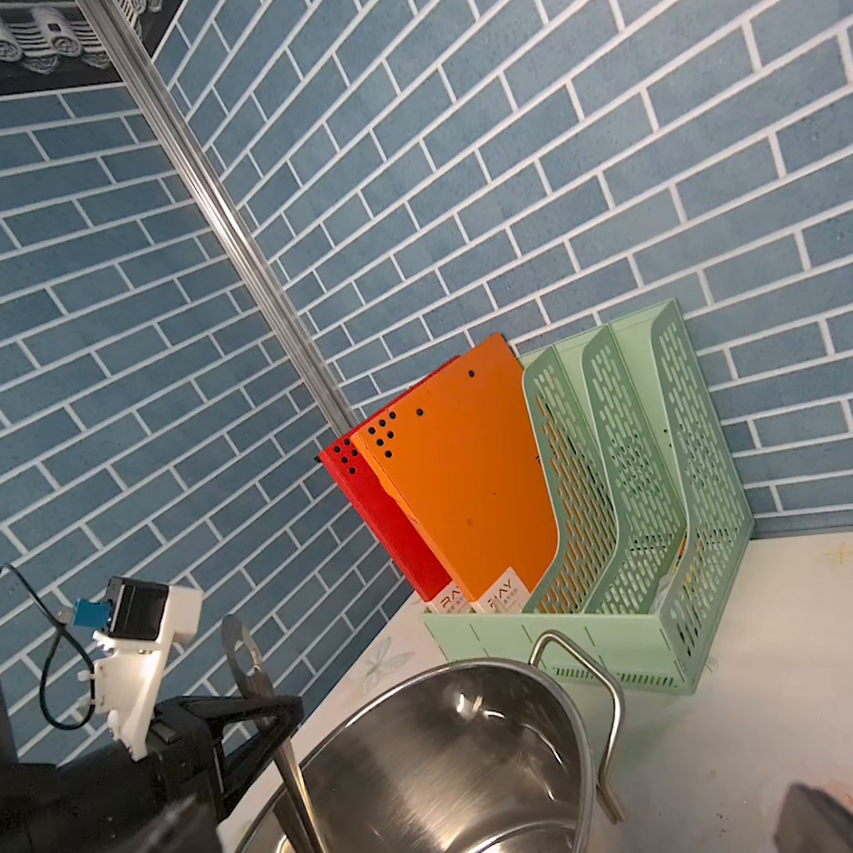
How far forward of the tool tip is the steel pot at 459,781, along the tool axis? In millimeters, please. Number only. 271
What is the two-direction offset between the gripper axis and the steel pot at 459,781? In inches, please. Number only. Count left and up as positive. 0.8, -13.3
